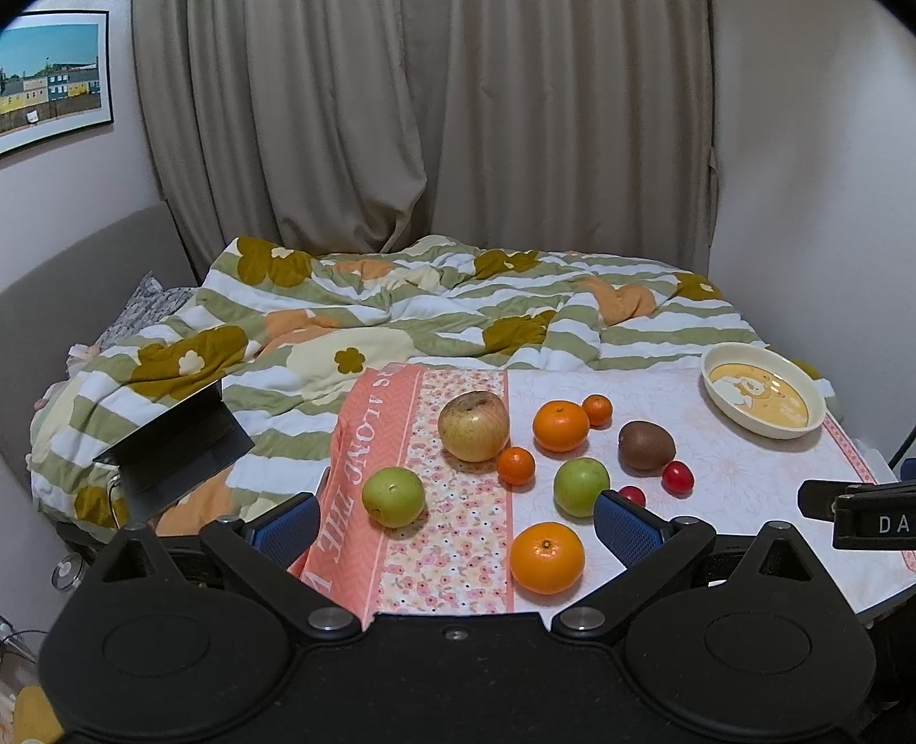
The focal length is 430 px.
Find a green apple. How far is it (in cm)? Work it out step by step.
Location: (580, 479)
Edges: (563, 511), (595, 460)
Size in pixels = √((595 - 563)² + (511 - 460)²) = 60 px
True size ≈ 5.3 cm
Distance = focal length × true size / size in pixels = 430 × 5.3 / 60 = 38.0 cm
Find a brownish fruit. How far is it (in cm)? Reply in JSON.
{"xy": [647, 448], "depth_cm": 39.2}
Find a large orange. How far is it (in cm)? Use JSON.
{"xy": [548, 554], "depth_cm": 29.6}
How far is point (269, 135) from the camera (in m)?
1.188
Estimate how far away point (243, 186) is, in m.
1.315
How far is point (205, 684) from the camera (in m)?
0.040
